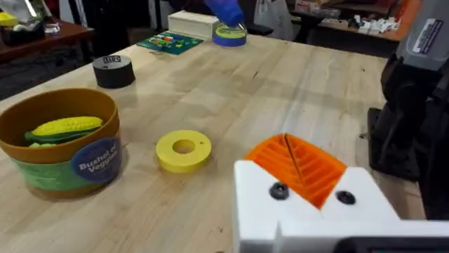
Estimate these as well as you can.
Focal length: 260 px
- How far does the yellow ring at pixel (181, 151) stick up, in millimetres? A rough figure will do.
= 16
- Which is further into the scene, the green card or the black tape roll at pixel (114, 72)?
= green card
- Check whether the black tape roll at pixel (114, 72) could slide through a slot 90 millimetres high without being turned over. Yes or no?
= Yes.
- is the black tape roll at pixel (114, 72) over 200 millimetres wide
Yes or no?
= No.
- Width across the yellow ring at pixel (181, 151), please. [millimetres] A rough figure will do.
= 86
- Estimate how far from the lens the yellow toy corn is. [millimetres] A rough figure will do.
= 343
